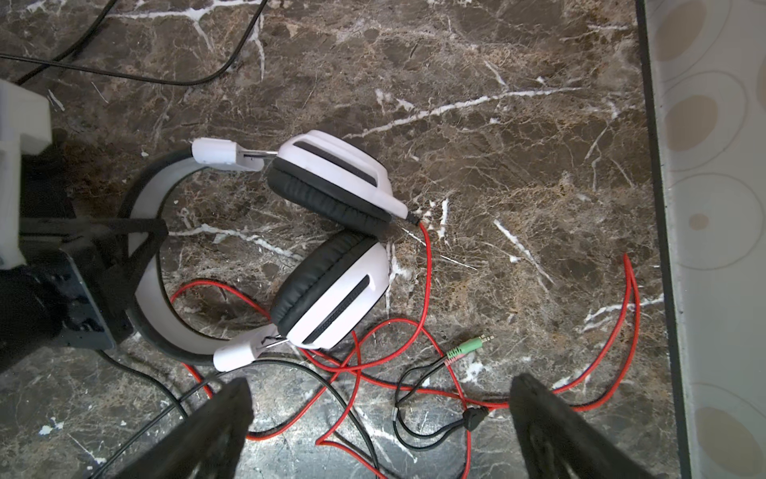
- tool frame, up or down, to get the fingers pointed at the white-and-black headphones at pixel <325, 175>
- up
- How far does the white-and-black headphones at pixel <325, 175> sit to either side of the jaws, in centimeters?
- left 3.5cm
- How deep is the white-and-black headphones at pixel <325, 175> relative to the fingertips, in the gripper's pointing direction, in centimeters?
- 11.3cm
